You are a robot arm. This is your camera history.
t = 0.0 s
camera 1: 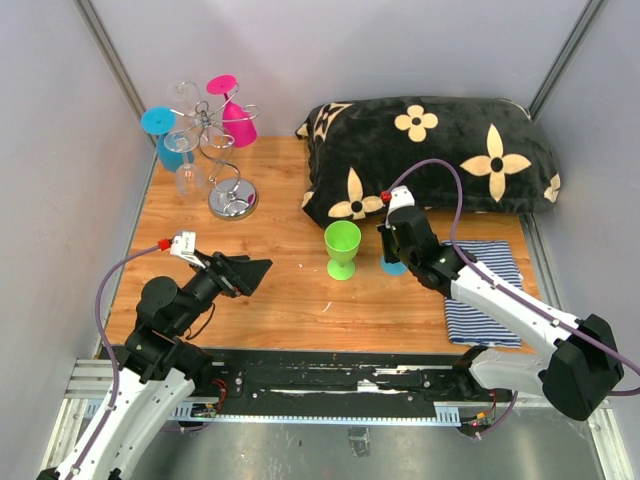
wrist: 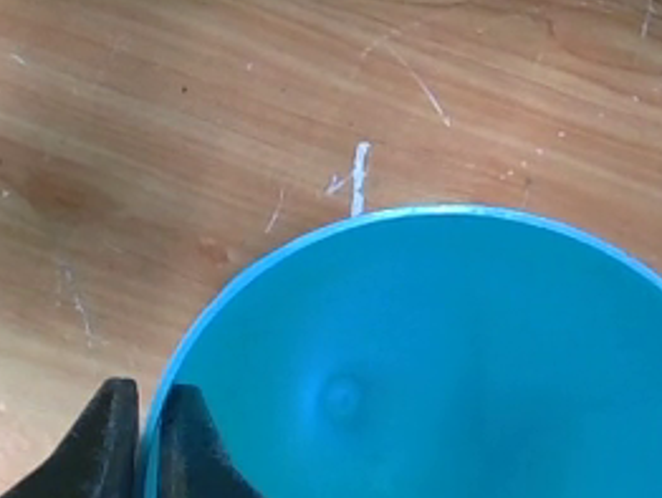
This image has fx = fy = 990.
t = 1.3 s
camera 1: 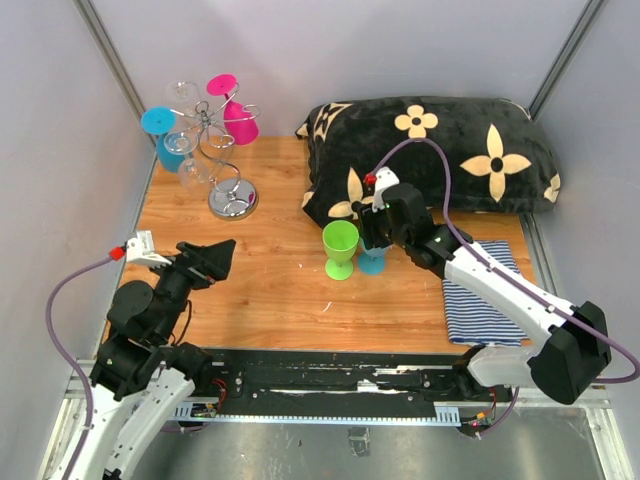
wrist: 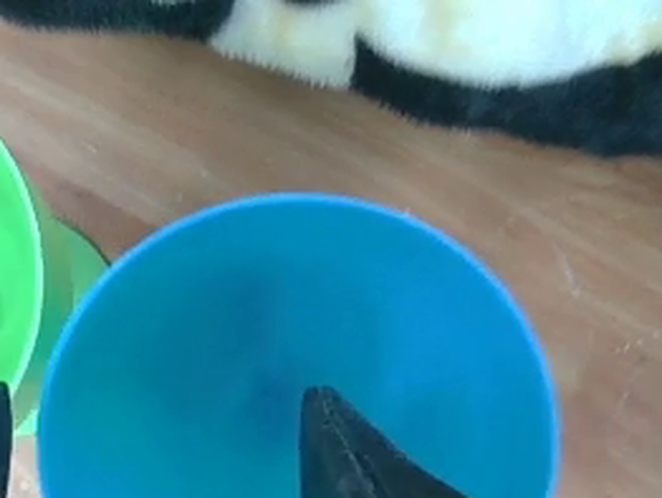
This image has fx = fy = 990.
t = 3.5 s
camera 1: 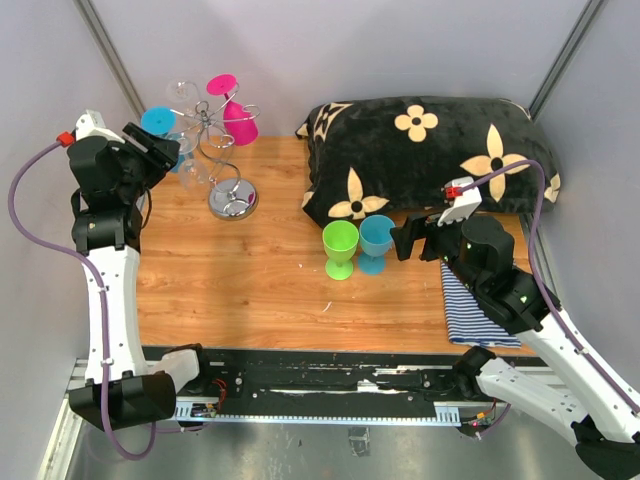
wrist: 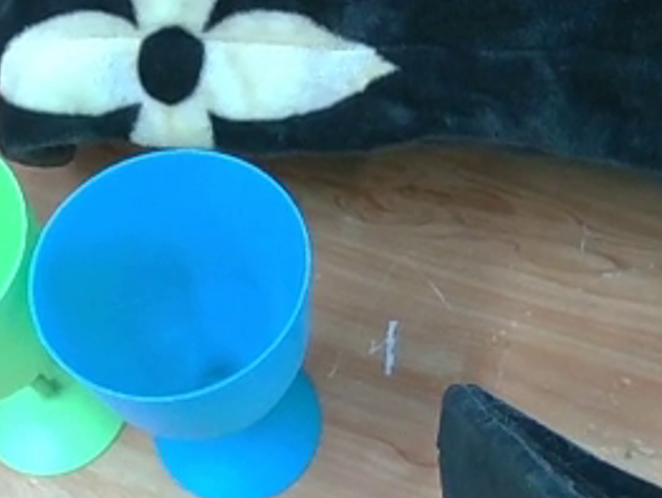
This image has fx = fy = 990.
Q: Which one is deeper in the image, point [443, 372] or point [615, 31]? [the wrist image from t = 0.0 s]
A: point [615, 31]
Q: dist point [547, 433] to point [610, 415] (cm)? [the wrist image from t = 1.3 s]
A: 18.1
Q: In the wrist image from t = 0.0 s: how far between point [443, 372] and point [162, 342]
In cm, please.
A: 13.7
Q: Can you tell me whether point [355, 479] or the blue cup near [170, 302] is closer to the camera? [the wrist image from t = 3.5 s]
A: blue cup near [170, 302]
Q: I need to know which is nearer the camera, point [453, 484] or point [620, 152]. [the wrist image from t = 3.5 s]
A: point [453, 484]
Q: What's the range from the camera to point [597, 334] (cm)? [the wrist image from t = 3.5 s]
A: 45.1
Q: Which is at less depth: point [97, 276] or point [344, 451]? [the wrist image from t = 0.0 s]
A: point [344, 451]
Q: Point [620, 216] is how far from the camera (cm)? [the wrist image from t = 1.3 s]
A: 34.3
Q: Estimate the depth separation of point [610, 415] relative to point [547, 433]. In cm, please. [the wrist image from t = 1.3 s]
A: 17.1
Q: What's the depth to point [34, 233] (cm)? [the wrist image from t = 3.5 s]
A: 30.0
